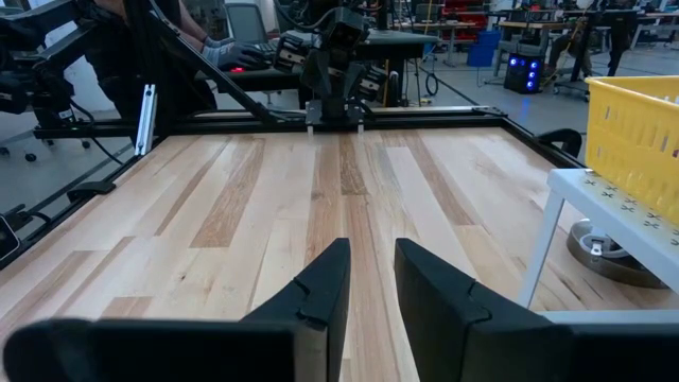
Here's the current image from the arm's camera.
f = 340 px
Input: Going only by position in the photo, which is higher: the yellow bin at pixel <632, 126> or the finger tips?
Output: The yellow bin at pixel <632, 126>
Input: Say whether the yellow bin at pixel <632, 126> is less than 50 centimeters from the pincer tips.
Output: Yes
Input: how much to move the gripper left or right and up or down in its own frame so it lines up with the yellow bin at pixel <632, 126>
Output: 15.3 centimeters to the right, 2.4 centimeters up
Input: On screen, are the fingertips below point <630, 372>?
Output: No
